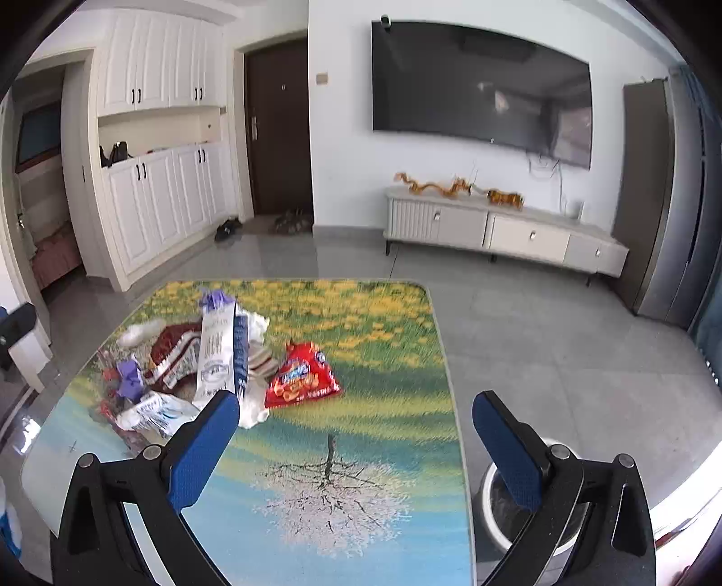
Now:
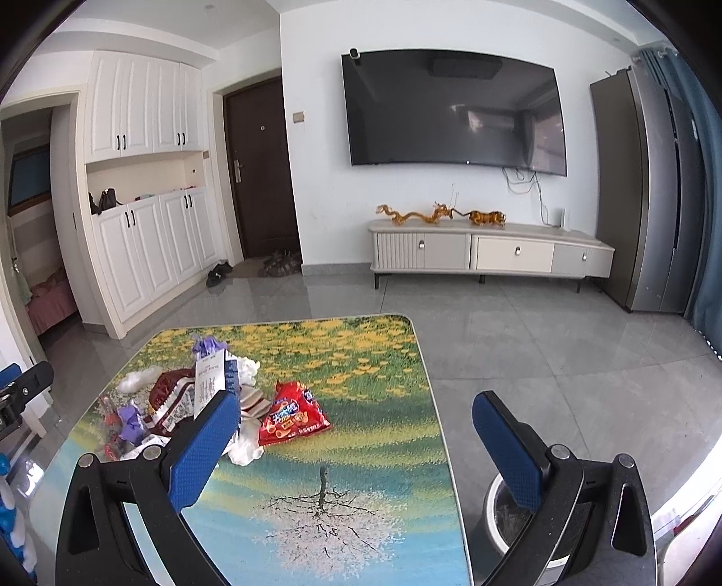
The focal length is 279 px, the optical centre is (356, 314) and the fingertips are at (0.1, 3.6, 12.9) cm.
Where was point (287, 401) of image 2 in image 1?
[298, 362]
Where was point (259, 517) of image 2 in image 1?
[260, 485]
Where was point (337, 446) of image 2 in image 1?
[347, 414]
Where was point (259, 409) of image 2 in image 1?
[267, 369]
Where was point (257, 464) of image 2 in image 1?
[262, 427]
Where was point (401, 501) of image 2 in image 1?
[411, 477]
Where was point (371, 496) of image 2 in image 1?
[379, 469]
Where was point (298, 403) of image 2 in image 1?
[310, 365]
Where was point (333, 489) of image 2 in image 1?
[340, 459]
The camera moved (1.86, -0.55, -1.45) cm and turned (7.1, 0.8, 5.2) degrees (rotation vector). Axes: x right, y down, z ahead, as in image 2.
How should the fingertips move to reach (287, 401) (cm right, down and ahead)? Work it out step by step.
In image 1: (298, 362)
Lens distortion: too large to triangulate
Estimated depth ≈ 29.9 cm
Right of the camera ≈ -7.8 cm
Down from the camera ≈ 9.9 cm
From the fingertips = (right, down, depth) - fingertips = (-7.8, 9.9, 29.9) - (0.1, 3.6, 12.9) = (-7.9, 6.3, 17.0) cm
If I closed now, would that point be between the fingertips? no
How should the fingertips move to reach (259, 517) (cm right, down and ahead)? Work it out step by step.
In image 1: (260, 485)
Lens distortion: too large to triangulate
Estimated depth ≈ 20.2 cm
Right of the camera ≈ -9.3 cm
Down from the camera ≈ 19.6 cm
From the fingertips = (right, down, depth) - fingertips = (-9.3, 19.6, 20.2) - (0.1, 3.6, 12.9) = (-9.4, 16.0, 7.3) cm
If I closed now, would that point be between the fingertips? no
